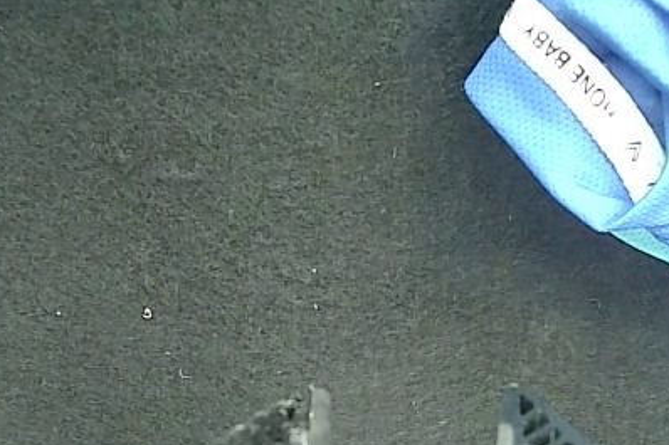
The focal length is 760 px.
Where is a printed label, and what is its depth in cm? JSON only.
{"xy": [542, 41], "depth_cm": 16.4}
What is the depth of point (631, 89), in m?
0.162
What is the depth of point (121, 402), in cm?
25.1
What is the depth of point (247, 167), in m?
0.212
